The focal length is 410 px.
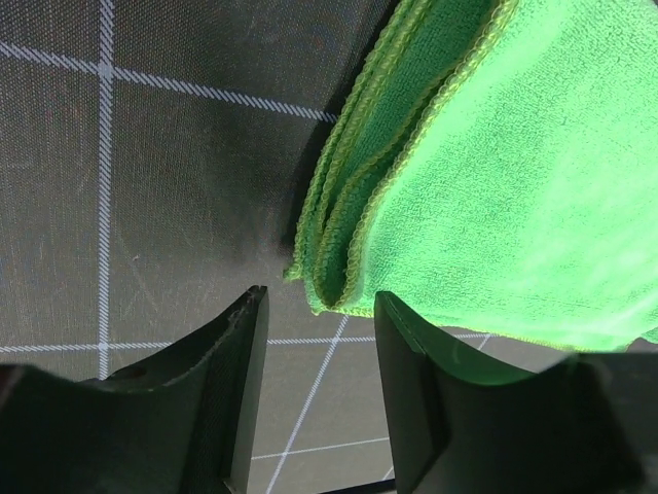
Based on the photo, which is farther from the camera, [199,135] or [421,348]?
[199,135]

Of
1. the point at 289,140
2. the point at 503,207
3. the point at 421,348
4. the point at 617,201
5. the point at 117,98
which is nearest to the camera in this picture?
the point at 421,348

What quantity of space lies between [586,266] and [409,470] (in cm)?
16.0

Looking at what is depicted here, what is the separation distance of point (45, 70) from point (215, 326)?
79 millimetres

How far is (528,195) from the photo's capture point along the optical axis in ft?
0.511

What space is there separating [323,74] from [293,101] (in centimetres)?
1.2

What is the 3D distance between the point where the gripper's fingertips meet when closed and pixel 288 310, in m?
0.037

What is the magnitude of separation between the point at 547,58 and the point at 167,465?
0.476 feet

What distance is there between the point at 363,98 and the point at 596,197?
4.70 inches

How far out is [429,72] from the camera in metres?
0.123

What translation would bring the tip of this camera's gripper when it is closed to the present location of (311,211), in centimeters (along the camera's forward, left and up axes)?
(-0.8, 0.3, 3.1)

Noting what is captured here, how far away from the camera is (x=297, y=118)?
0.130m

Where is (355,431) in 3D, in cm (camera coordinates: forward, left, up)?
(27.2, -1.7, -12.3)

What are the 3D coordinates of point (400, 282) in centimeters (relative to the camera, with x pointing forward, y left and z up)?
(16.1, -2.8, -1.3)

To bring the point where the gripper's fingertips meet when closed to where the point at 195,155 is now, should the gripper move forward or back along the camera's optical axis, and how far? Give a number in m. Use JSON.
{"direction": "back", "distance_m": 0.022}

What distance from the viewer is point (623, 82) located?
0.138 meters

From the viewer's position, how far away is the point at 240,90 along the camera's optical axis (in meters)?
0.120

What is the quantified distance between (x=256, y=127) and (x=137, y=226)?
0.053 metres

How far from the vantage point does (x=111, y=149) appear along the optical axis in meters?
0.119

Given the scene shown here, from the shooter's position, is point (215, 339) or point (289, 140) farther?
point (289, 140)

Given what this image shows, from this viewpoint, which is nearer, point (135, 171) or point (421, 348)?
point (421, 348)

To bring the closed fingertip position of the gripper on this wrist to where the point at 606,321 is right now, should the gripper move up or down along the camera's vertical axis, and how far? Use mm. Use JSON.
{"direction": "down", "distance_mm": 24}

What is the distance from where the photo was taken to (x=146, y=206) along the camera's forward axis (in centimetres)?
13.3

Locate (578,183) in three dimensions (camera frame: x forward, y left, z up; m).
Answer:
(0.165, -0.102, 0.027)

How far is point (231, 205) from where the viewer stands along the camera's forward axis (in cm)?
14.2

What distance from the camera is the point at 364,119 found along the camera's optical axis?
0.416 feet

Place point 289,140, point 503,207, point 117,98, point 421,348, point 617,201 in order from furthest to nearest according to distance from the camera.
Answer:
point 617,201 → point 503,207 → point 289,140 → point 117,98 → point 421,348
